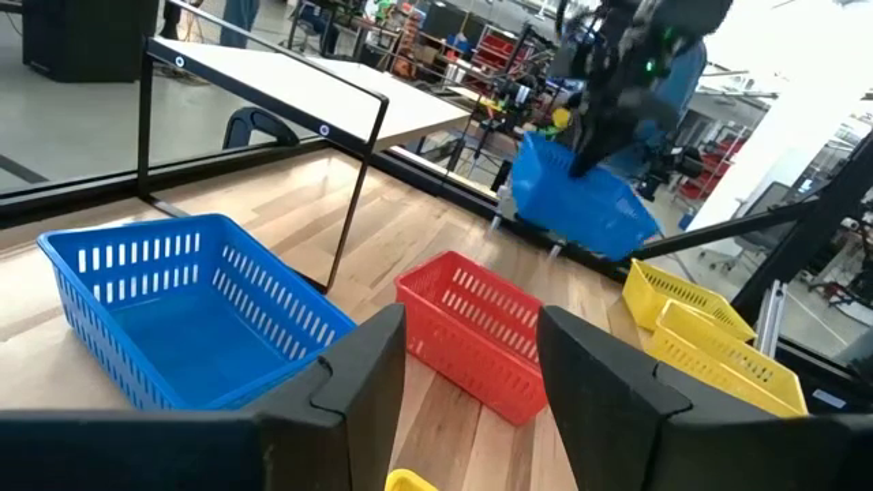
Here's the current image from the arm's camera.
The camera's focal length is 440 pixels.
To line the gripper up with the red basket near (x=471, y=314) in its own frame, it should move 2 cm right and 15 cm down.
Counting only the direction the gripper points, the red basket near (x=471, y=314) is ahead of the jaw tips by 29 cm.
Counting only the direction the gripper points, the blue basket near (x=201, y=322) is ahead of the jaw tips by 17 cm.
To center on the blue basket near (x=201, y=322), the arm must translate left.
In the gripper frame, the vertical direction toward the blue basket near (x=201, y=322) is down.
